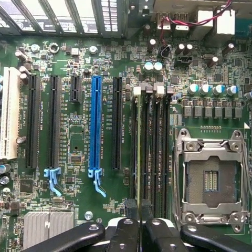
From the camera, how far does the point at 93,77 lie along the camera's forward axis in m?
0.204

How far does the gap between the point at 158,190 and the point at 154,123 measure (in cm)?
6.7

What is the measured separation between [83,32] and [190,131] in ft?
0.482

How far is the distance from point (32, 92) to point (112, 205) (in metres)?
0.136

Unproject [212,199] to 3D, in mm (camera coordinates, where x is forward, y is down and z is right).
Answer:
(206, 74, 88)

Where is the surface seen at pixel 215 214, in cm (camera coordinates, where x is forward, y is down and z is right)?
(20.3, 8.8, 9.0)

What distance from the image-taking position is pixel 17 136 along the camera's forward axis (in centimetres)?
20.3

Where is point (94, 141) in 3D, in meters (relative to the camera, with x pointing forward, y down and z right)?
(0.202, 0.015, -0.030)

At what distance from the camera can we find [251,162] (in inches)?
8.35

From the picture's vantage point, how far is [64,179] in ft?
0.675

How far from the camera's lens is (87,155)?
0.682 feet

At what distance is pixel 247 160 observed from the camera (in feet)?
0.694

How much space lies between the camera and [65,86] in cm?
21.1

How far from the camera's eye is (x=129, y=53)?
0.706 ft

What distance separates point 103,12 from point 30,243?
0.714 ft

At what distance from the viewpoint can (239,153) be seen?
20.6cm

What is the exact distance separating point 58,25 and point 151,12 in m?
0.088

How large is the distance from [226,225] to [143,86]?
0.544 ft
